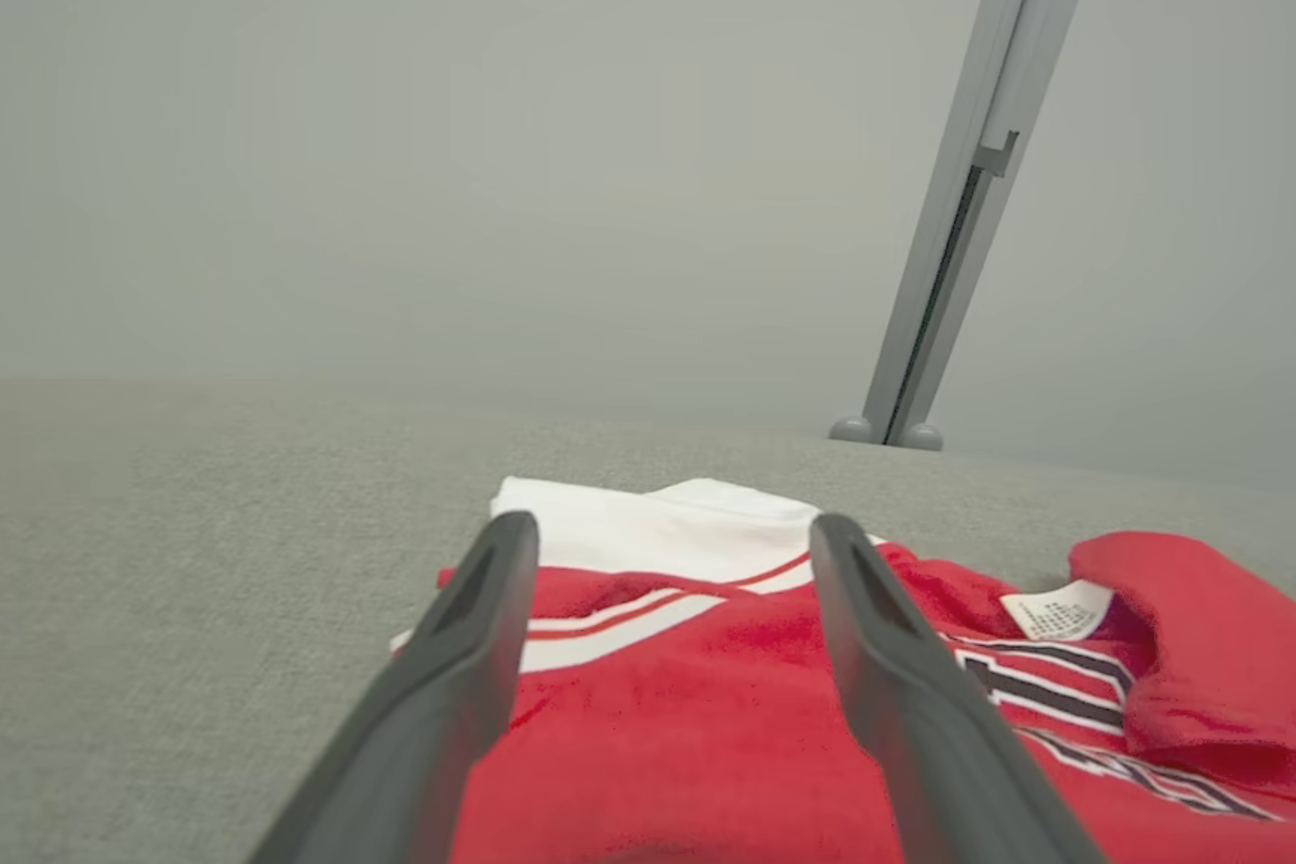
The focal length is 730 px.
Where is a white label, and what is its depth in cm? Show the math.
Location: (1062, 615)
Opposite edges: (1018, 623), (1111, 602)
Apparent span = sqrt((1111 - 1018)**2 + (623 - 602)**2) = 95 px
Physical span ~ 3.1 cm
Depth = focal length * physical span / apparent span = 730 * 3.1 / 95 = 23.8 cm
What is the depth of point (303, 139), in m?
0.565
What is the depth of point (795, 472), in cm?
34.3
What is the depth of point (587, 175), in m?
0.580
